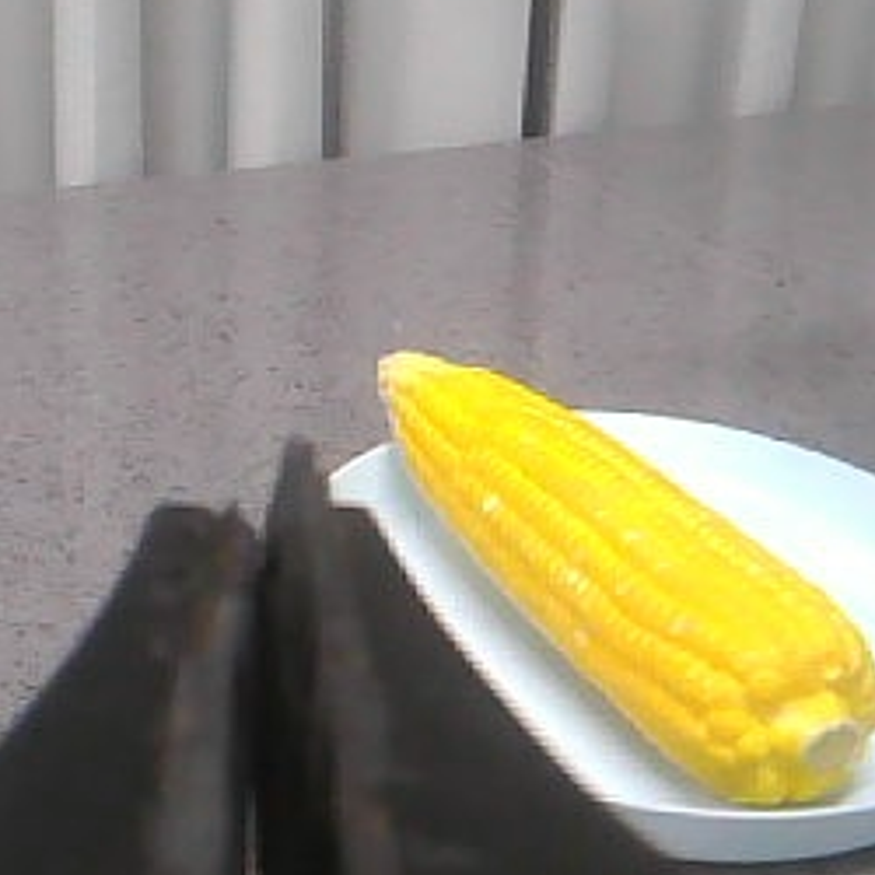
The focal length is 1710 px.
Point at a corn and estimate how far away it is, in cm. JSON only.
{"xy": [712, 645], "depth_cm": 37.0}
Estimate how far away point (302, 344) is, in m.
0.617
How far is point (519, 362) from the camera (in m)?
0.606
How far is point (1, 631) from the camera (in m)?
0.439
